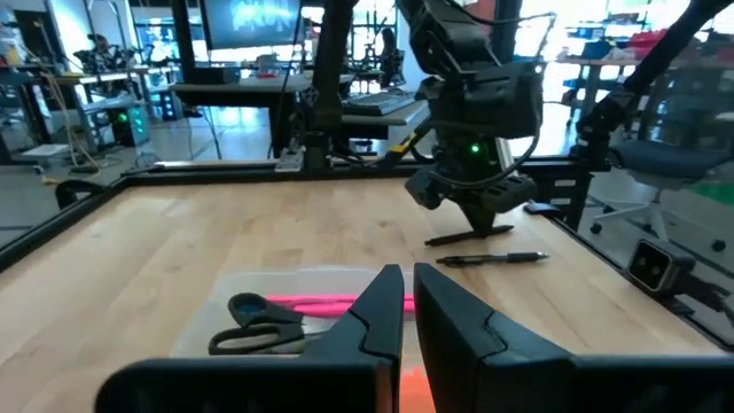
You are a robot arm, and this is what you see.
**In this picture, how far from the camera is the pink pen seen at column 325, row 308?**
34.3 centimetres

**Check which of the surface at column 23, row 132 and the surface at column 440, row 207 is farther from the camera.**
The surface at column 23, row 132

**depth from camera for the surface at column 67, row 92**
364.8 centimetres

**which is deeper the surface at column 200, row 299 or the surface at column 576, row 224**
The surface at column 576, row 224

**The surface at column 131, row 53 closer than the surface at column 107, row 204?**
No

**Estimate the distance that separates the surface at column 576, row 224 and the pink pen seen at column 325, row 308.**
71.2 centimetres

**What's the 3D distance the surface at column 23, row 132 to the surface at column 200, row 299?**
473.8 centimetres

